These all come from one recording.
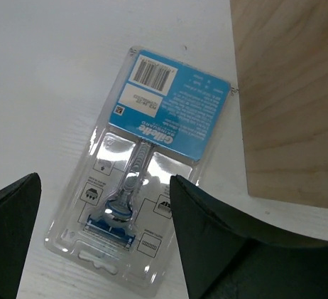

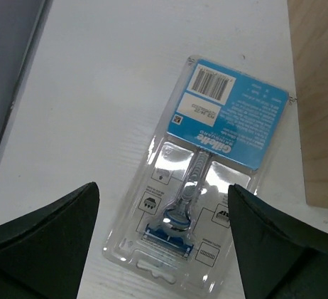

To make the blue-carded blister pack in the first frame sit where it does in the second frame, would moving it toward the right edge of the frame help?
Yes.
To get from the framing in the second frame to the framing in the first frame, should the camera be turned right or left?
Right.
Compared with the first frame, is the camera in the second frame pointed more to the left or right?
Left.
